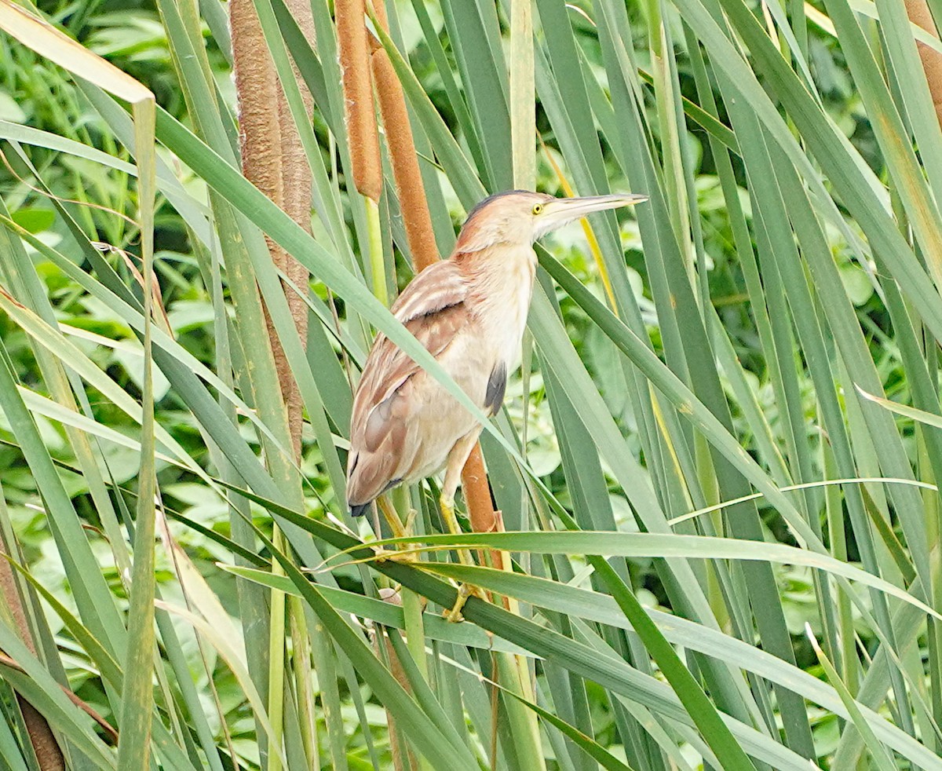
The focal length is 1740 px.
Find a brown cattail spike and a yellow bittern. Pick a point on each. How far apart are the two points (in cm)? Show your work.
Brown cattail spike: pixel (403, 159), depth ≈ 77.6 cm
Yellow bittern: pixel (462, 346), depth ≈ 91.7 cm
Gap in the image plane ≈ 8.4 cm
Depth gap = 91.7 - 77.6 = 14.1 cm
Distance = √(gap in the image plane² + depth gap²) = √(8.4² + 14.1²) = 16.4 cm
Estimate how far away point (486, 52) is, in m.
0.74
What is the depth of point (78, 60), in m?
0.59
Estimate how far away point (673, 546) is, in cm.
65.1
